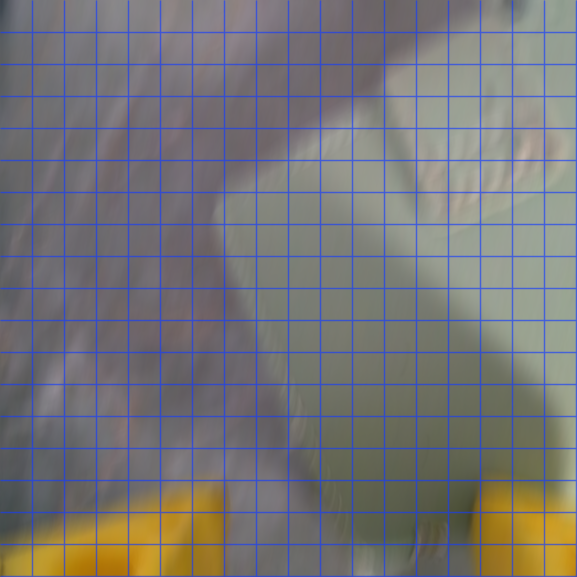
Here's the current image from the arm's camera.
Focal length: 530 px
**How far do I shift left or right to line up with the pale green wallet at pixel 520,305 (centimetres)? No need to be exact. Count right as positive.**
3

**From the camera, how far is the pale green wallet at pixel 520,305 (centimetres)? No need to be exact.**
9

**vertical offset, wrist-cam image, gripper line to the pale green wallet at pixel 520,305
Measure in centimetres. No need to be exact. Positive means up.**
4

